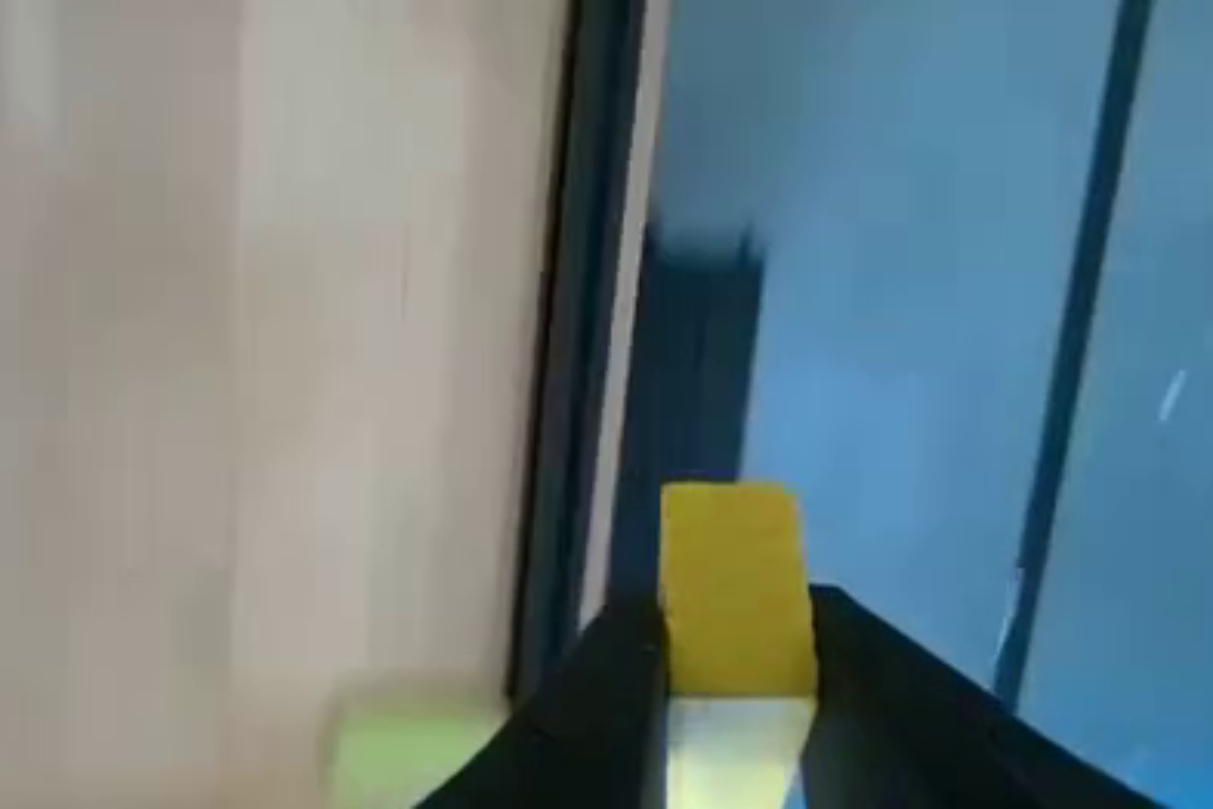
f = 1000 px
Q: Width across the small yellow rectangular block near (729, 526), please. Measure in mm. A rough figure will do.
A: 14 millimeters
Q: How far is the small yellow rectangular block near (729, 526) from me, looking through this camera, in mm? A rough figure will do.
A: 102 millimeters
